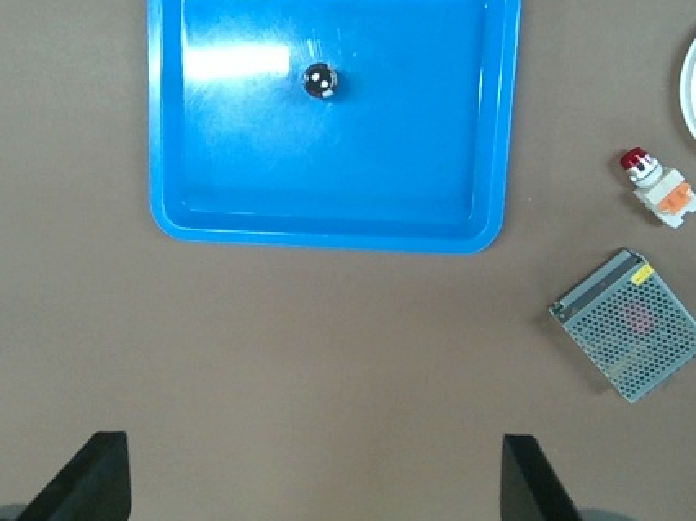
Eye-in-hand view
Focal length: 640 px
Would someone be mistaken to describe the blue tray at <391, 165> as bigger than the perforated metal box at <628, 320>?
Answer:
no
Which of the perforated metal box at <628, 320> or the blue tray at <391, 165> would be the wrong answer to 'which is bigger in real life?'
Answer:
the perforated metal box
